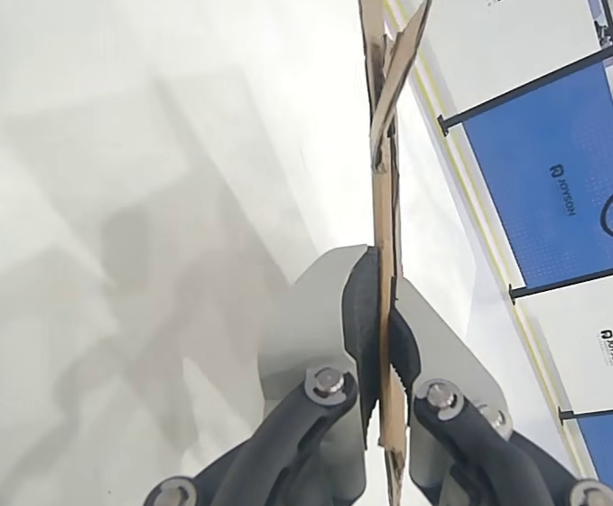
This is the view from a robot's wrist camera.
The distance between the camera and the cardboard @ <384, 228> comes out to 12.6 cm.
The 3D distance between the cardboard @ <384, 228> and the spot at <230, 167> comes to 15.0 cm.
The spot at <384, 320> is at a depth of 11.8 cm.
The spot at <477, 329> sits 243.6 cm from the camera.
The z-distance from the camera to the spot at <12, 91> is 17.1 cm.
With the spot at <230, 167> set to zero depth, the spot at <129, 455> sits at -9.1 cm.
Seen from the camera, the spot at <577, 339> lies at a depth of 311.5 cm.
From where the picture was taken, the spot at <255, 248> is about 25.4 cm away.
